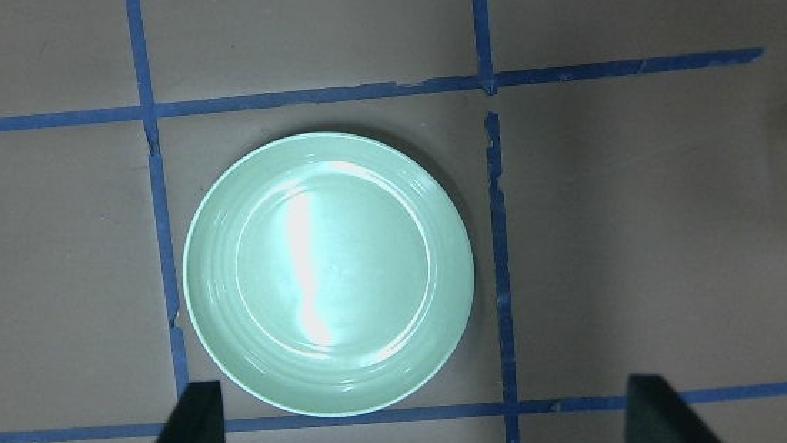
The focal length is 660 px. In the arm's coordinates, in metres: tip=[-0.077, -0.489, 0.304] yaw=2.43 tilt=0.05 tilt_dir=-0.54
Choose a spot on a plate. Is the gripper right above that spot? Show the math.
Plate: pixel (327, 277)
Going straight down, the gripper lands at: (408, 187)
Offset right in the picture ≈ -0.060 m
Offset up in the picture ≈ -0.067 m
Picture right, in the arm's axes = (cos(yaw), sin(yaw)) = (cos(2.43), sin(2.43)) = (-0.757, 0.653)
Picture up, in the arm's axes = (-sin(yaw), cos(yaw)) = (-0.653, -0.757)
Move = offset right × picture right + offset up × picture up = -0.060 × (-0.757, 0.653) + (-0.067) × (-0.653, -0.757) = (0.089, 0.012) m
Goal = tip + move = (-0.077, -0.489) + (0.089, 0.012) = (0.012, -0.477) m
Length of the move = √(0.089² + 0.012²) = 0.090 m
Lined up (within 0.02 m)? 0.090 ≥ 0.02, so no
